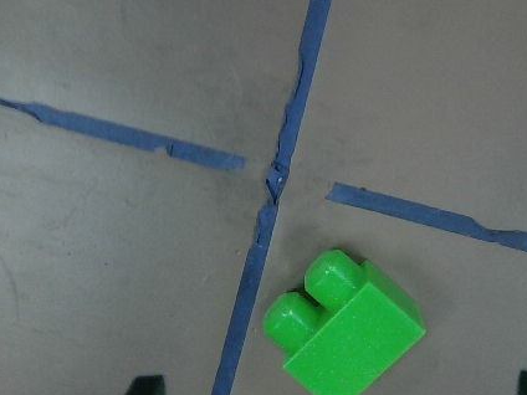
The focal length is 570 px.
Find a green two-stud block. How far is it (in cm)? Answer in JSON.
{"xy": [341, 339], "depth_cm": 27.5}
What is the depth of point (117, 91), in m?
0.29
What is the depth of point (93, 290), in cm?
31.6
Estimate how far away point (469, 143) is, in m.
0.28
